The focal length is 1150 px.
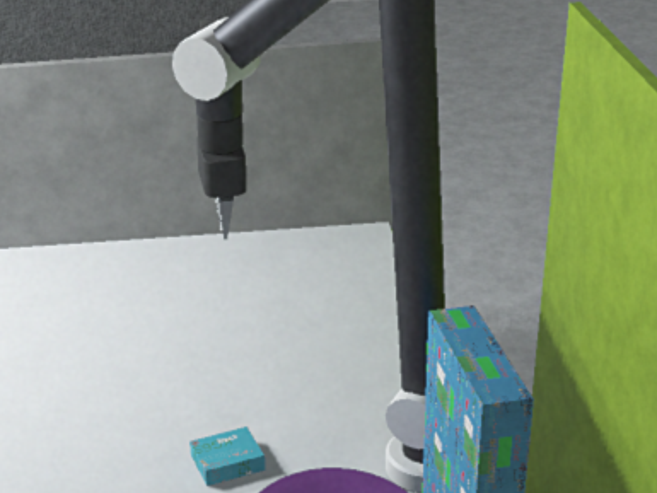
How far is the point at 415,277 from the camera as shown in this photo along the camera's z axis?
138.7cm

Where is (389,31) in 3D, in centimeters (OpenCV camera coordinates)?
(6.5, -23.1, 126.0)

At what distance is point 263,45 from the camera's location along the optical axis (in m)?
1.348

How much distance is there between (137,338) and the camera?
6.079 feet

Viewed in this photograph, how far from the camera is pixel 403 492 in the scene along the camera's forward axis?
4.890 ft

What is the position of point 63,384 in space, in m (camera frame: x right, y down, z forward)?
(-0.409, 0.214, 1.741)

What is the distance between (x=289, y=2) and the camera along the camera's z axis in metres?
1.297

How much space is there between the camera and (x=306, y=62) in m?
2.027

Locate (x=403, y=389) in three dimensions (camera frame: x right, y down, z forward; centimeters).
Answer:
(9.6, 18.5, 148.1)

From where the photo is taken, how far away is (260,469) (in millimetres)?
1553

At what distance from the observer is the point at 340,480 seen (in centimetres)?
151.9

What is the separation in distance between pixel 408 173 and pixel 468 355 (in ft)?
0.721

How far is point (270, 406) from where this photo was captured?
1.686 m
